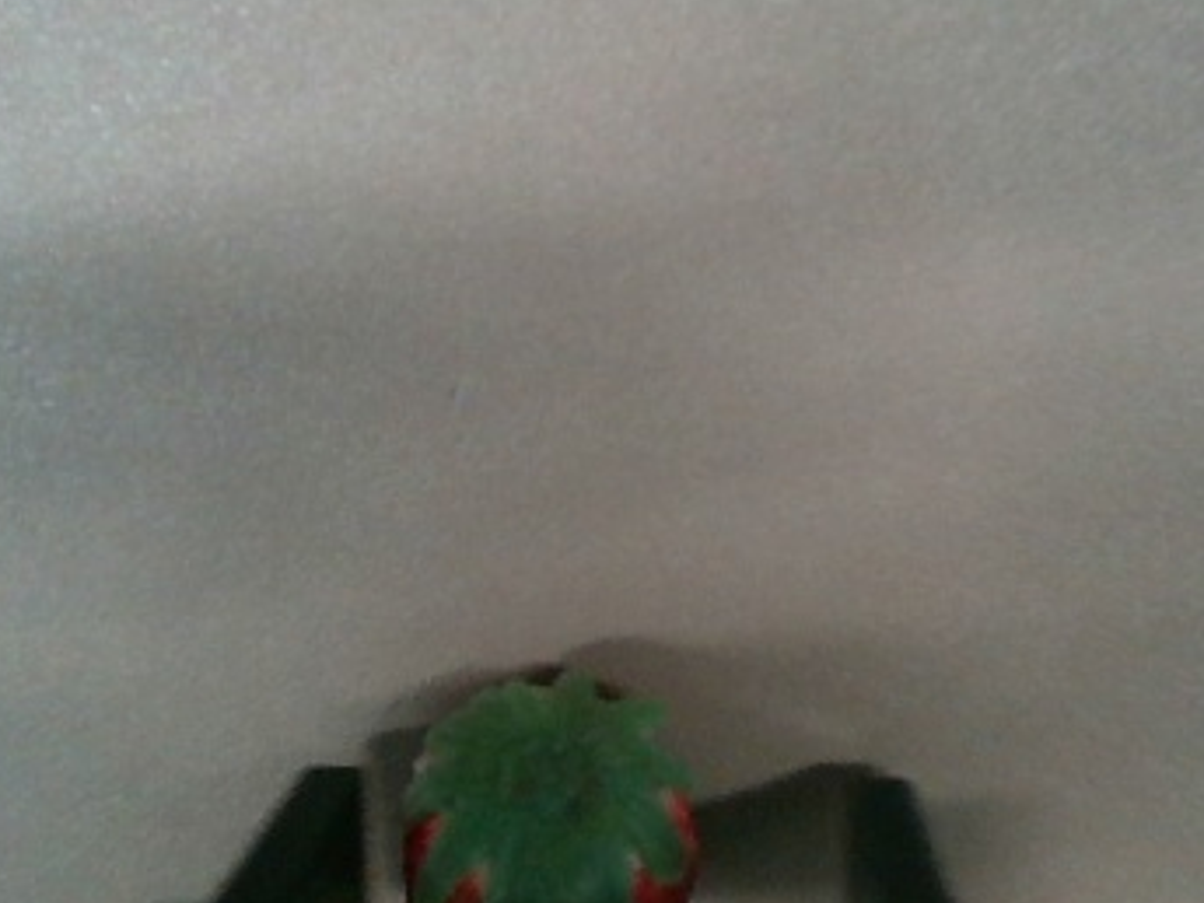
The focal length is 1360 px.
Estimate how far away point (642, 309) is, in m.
0.14
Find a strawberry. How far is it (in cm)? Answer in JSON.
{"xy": [551, 817], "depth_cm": 13.2}
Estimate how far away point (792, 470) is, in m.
0.15
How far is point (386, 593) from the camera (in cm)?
15.2
